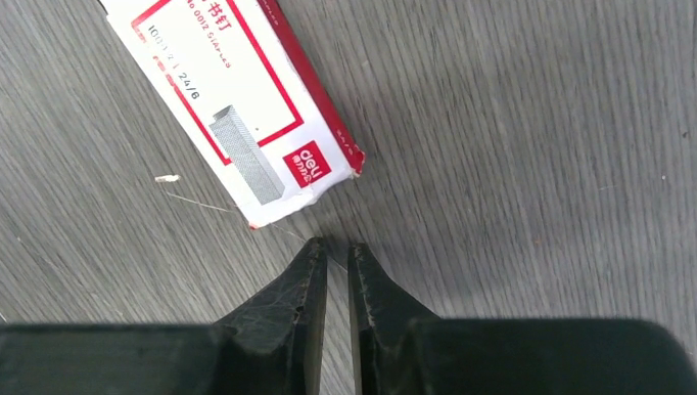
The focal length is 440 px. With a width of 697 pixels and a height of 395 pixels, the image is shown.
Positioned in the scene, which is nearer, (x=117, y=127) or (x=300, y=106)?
(x=300, y=106)

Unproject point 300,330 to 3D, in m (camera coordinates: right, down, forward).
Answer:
(-0.009, 0.024, 0.080)

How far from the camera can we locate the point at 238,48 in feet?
0.354

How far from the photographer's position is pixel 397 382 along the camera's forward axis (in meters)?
0.047

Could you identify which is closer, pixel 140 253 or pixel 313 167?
pixel 313 167

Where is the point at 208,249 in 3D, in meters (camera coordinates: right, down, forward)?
(-0.049, 0.018, 0.154)

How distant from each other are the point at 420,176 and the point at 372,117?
0.079ft

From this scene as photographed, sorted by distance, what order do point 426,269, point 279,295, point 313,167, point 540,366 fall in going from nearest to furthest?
point 540,366
point 279,295
point 313,167
point 426,269

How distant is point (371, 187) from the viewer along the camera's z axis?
14.1cm

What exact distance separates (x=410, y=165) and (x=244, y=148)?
0.050 metres

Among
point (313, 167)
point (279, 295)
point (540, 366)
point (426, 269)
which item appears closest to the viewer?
point (540, 366)

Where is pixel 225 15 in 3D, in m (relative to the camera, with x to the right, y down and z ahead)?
(-0.030, -0.044, 0.106)

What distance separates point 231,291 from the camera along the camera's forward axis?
0.161 meters

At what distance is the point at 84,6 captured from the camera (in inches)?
4.85

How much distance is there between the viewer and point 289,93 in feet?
0.368

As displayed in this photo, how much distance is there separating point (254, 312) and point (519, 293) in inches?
4.10

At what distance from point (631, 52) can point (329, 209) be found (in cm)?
9.7

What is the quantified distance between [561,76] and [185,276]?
13.9cm

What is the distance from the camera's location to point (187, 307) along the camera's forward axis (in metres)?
0.166

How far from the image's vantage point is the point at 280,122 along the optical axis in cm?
11.4

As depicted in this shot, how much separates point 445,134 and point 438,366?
10.4 cm

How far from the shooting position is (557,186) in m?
0.137
